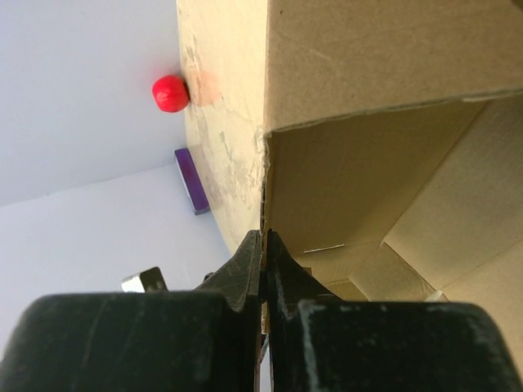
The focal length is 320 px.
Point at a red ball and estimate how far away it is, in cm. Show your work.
Position in the image: (169, 90)
Opposite edges: (165, 77), (176, 111)
Size in the image = √((176 − 165)² + (111 − 77)²) = 36 px
Actual size ≈ 7.2 cm
Distance = focal length × actual size / size in the image = 320 × 7.2 / 36 = 64.0 cm
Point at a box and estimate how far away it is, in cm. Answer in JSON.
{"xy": [340, 90], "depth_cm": 8.7}
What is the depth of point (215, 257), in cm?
85.4
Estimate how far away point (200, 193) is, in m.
0.883
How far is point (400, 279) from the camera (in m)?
0.238
